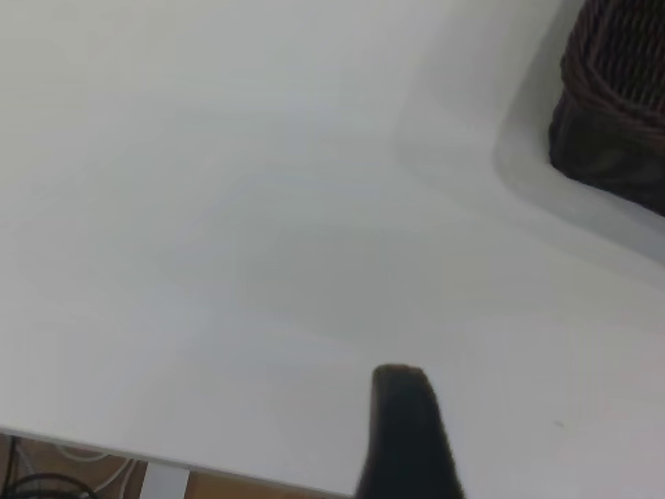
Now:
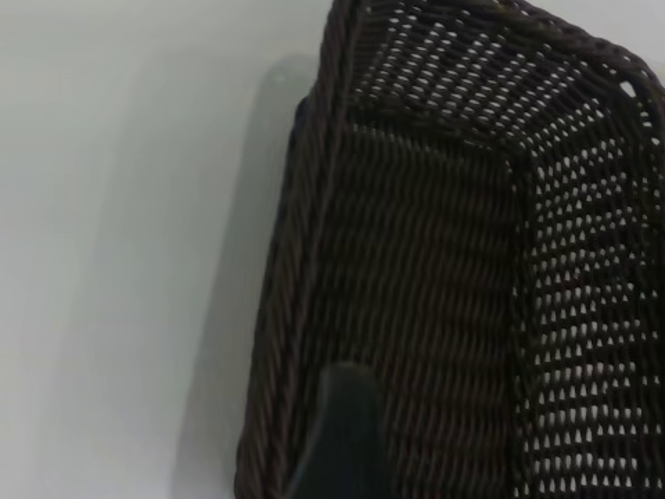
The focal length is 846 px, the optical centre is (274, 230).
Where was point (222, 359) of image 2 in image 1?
[548, 72]
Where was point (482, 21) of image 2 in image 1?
out of view
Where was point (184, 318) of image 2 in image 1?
[523, 42]
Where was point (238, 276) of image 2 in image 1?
[569, 23]
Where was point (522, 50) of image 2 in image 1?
out of view
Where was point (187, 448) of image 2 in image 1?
[514, 119]
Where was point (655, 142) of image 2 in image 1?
out of view
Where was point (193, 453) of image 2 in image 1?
[517, 123]
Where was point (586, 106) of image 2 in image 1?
out of view
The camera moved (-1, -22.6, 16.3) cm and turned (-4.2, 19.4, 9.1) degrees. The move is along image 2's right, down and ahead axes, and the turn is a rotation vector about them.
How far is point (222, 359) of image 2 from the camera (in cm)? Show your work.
In image 1: (548, 72)
Lens distortion: small
Corrected for the turn = (548, 72) rotated by (4.2, -19.4, -9.1) degrees = (223, -3)
Disparity in y = -3 − 359 = -362 px
Pixels from centre = -3 − 230 = -233 px
Depth = (focal length × move down − pixels from centre × move ahead) ÷ disparity = (846 × (-22.6) − (-233) × 16.3) ÷ (-362) = (-19119.6 − (-3797.9)) ÷ (-362) = -15321.7 ÷ (-362) = 42.3 cm
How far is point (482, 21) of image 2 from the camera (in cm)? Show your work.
In image 1: out of view, so can't triangulate
Depth by eye ≈ 44.1 cm
